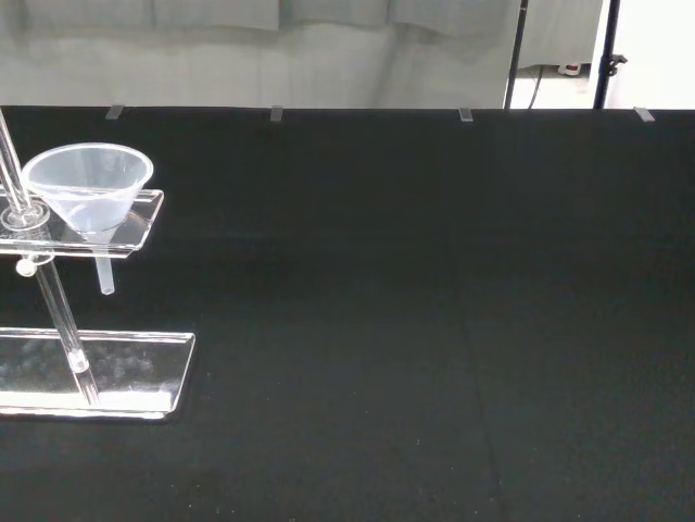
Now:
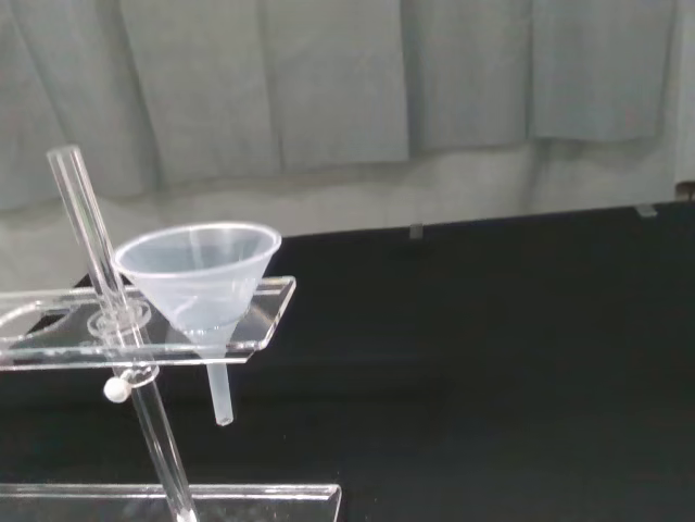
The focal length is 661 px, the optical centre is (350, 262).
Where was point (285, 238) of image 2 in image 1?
[155, 107]
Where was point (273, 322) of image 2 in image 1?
[146, 227]
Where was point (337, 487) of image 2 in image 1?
[192, 335]
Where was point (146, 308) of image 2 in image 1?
[46, 209]
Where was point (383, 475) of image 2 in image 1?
[229, 325]
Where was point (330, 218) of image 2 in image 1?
[202, 76]
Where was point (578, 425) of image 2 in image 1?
[372, 292]
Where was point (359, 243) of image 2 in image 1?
[225, 119]
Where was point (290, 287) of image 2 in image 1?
[159, 198]
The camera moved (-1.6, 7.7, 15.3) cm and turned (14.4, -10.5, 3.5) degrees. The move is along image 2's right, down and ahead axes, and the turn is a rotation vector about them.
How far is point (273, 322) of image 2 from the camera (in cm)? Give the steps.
Same point in image 1: (146, 227)
Lens distortion: small
Corrected for the turn = (146, 227) rotated by (-14.4, 10.5, -3.5) degrees = (274, 402)
Shift in y = 402 − 322 = 80 px
Pixels from centre = 402 − 262 = 140 px
Depth = (focal length × move down − pixels from centre × move ahead) / shift = (661 × 7.7 − 140 × 15.3) / 80 = (5089.7 − 2142) / 80 = 2947.7 / 80 = 36.8 cm
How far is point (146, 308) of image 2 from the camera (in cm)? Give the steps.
Same point in image 1: (46, 209)
Lens distortion: small
Corrected for the turn = (46, 209) rotated by (-14.4, 10.5, -3.5) degrees = (182, 389)
Shift in y = 389 − 308 = 81 px
Pixels from centre = 389 − 262 = 127 px
Depth = (focal length × move down − pixels from centre × move ahead) / shift = (661 × 7.7 − 127 × 15.3) / 81 = (5089.7 − 1943.1) / 81 = 3146.6 / 81 = 38.8 cm
